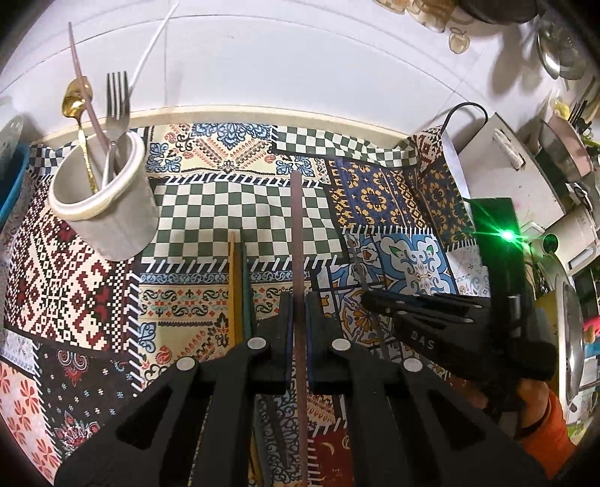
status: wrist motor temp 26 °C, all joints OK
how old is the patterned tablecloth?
I can't tell the tablecloth's age from a photo.
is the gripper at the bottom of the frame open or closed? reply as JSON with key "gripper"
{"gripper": "closed"}
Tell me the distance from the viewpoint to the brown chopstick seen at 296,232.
I'd estimate 14.2 cm.
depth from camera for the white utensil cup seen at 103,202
About 10.6 cm.
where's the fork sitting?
The fork is in the white cup.
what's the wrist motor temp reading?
The wrist motor temp is 26 °C.
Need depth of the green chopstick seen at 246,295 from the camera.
Maybe 19.6 cm.
